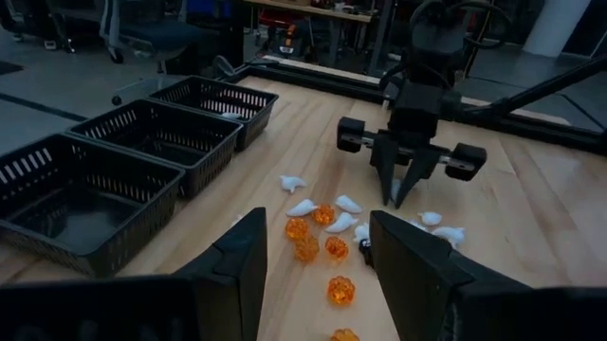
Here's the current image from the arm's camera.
How far are the surface at 385,28 and the surface at 224,29 from each other, in m? 1.37 m
I need to know which is nearer the camera, the surface at 224,29 or the surface at 385,28. the surface at 385,28
Work out how far the surface at 393,139 is from the camera's viewpoint. Report lengths in m. 0.38 m
Quick one: the surface at 136,85 or the surface at 339,99, which is farther out from the camera? the surface at 136,85
distance from camera to the surface at 346,67, in m? 2.88 m
The surface at 134,197 closer than 0.6 m to the lens? Reply YES or NO. YES
